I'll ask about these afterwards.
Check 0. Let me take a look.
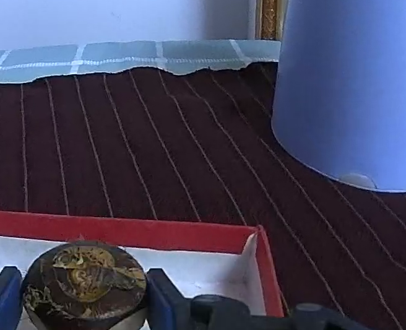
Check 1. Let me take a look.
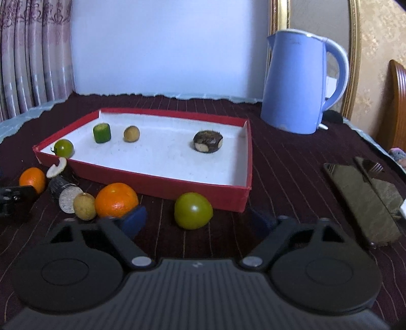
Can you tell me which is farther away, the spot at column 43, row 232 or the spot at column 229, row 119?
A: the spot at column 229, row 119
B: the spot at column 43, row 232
A
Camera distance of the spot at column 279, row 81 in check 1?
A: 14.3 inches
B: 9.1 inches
A
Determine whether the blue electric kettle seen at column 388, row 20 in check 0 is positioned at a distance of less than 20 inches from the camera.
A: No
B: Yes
B
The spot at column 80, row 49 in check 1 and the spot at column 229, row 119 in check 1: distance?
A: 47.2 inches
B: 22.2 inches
A
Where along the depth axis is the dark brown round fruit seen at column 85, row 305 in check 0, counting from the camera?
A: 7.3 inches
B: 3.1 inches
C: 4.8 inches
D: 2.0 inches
C
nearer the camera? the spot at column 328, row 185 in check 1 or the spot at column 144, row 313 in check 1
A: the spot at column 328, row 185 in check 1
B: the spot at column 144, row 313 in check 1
B
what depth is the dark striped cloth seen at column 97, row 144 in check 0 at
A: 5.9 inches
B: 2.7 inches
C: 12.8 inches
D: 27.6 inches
C
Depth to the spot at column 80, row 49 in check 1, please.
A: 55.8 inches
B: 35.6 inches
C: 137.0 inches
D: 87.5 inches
B
